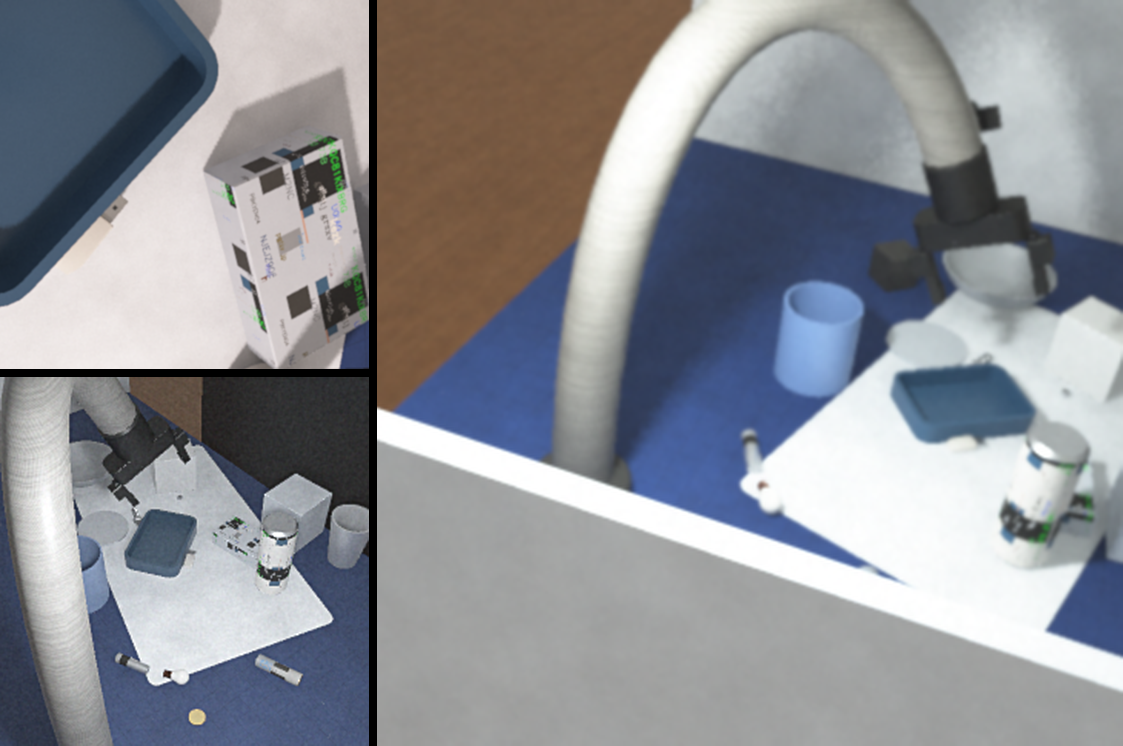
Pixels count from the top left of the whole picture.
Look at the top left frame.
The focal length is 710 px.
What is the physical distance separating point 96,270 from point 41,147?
62 millimetres

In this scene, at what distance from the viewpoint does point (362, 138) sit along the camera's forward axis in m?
0.362

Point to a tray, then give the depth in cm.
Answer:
(24,98), 27.8 cm

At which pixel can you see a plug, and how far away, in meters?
(90, 239), 0.299 meters

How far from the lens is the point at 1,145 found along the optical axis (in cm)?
27.9

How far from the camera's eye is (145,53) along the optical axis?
29.5cm

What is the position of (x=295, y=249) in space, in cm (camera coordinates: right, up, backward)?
(5.1, -3.0, -32.5)

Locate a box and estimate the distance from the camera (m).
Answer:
(291, 243), 0.323 m

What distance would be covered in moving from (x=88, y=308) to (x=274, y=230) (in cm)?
8.9

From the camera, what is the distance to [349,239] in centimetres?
33.8

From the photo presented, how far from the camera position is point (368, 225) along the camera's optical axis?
1.200 ft

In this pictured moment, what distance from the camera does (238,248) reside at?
1.057 feet

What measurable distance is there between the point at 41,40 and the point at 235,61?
0.293ft

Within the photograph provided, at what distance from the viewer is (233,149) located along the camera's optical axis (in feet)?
1.081

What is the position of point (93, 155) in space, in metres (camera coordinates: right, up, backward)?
(-0.038, 0.012, -0.296)

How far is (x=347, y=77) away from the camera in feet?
1.141
